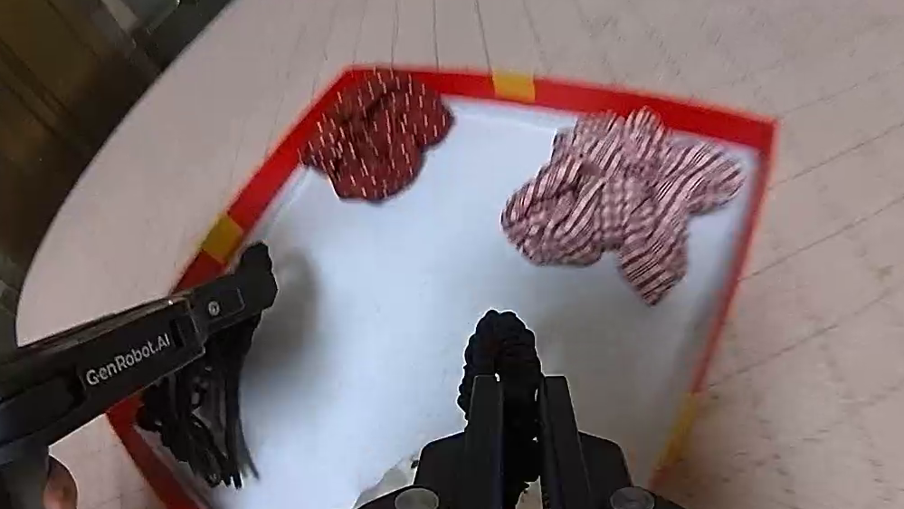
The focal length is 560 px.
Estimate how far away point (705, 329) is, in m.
0.197
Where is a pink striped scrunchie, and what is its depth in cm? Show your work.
Position in the image: (621, 198)
Opposite edges: (577, 266), (667, 130)
Apparent size = sqrt((667 - 577)**2 + (266 - 130)**2) = 163 px
Physical size ~ 6.6 cm
Depth = focal length * physical size / apparent size = 560 * 6.6 / 163 = 22.7 cm
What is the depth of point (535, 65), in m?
0.323
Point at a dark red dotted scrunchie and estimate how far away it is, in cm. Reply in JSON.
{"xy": [376, 144], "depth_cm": 28.0}
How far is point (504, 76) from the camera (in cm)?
27.8
